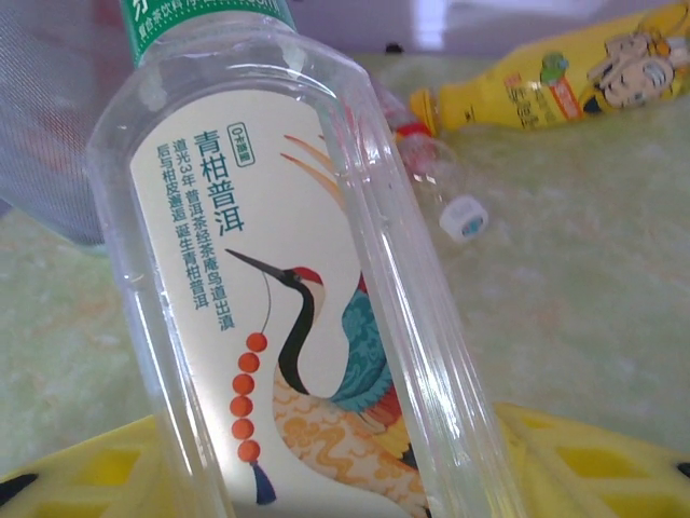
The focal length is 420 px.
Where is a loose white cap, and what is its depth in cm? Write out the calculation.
Location: (464, 216)
Opposite edges: (448, 233), (480, 204)
Size in the image = √((480 - 448)² + (233 - 204)²) = 43 px
Real size ≈ 2.9 cm
Depth = focal length × real size / size in the image = 420 × 2.9 / 43 = 28.3 cm
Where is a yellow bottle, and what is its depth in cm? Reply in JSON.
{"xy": [561, 76], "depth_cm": 31.1}
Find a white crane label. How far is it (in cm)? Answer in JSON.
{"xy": [291, 324], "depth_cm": 7.0}
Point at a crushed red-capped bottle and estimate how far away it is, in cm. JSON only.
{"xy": [415, 151], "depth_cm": 31.8}
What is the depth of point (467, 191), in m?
0.35
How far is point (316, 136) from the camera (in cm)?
7.8
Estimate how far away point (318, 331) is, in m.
0.07
